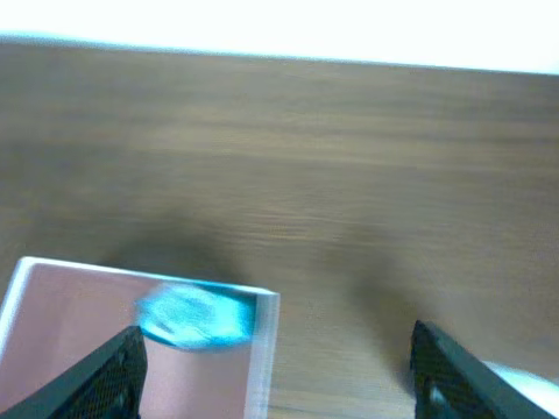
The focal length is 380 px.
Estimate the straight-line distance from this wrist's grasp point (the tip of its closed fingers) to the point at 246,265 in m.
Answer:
0.289

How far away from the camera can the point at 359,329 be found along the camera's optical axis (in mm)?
366

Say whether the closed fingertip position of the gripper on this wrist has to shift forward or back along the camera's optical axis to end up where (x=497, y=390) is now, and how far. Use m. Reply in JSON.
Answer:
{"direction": "back", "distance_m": 0.030}

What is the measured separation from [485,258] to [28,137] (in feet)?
1.696

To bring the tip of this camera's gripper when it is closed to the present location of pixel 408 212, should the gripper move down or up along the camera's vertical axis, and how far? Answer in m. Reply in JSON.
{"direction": "up", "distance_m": 0.031}

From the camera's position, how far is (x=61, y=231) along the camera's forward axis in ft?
1.248

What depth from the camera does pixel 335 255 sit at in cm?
39.1

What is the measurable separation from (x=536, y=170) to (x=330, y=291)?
0.283 m

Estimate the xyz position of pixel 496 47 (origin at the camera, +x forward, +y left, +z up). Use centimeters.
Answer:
(45.9, -26.0, 19.5)

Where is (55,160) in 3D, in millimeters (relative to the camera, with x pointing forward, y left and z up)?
(408, 249, 55)

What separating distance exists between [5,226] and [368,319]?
382 mm

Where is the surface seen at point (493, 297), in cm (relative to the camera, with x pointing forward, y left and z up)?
(38.6, -21.4, -8.8)

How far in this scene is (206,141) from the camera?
0.428 metres

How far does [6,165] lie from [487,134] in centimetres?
55.2

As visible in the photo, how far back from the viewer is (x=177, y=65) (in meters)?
0.463

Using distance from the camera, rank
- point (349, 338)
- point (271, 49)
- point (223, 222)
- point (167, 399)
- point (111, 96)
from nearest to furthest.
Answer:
point (167, 399) < point (349, 338) < point (223, 222) < point (111, 96) < point (271, 49)

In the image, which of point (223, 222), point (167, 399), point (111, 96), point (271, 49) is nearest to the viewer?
point (167, 399)

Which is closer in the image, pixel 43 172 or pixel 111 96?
pixel 43 172

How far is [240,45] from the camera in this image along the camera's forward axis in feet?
1.547

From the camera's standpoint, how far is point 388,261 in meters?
0.392

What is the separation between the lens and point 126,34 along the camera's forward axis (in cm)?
46.0

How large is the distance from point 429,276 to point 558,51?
32.5cm

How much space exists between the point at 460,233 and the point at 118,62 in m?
0.448

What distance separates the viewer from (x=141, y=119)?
1.420ft

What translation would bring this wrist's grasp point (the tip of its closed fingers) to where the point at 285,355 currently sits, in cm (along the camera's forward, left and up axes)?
(25.9, -1.0, -10.2)

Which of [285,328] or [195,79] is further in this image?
[195,79]

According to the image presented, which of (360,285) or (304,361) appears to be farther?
(360,285)
